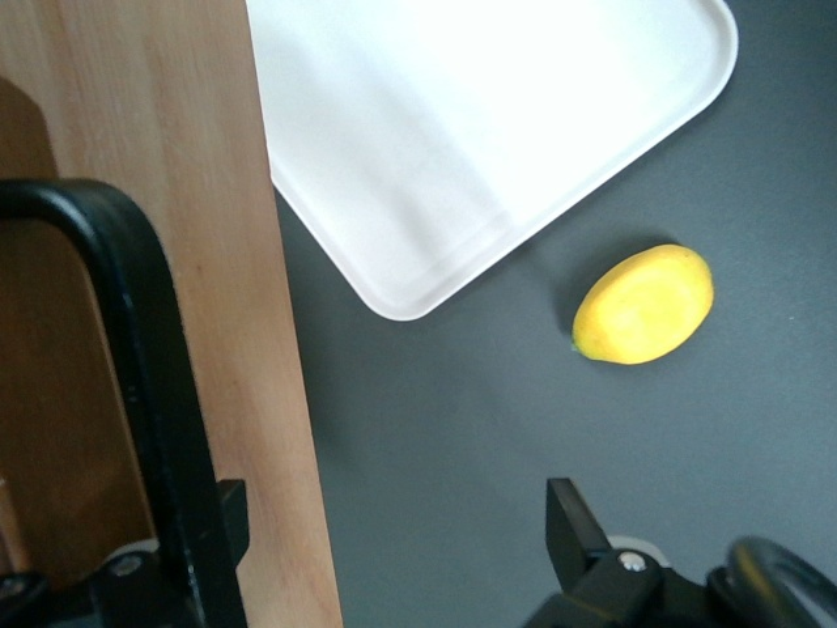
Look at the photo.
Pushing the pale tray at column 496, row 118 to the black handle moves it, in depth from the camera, closer
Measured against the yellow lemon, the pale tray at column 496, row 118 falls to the left in the image.
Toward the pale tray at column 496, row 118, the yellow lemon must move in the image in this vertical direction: up.
